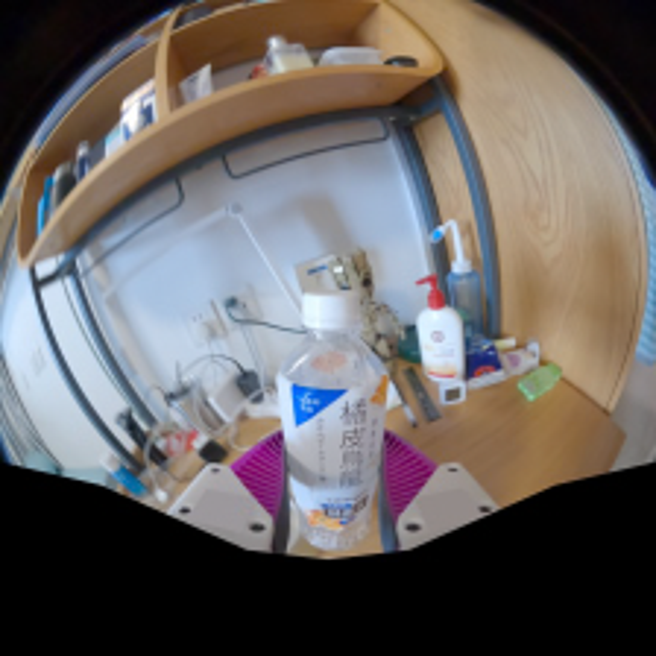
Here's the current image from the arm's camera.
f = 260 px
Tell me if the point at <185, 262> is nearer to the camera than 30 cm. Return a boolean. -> false
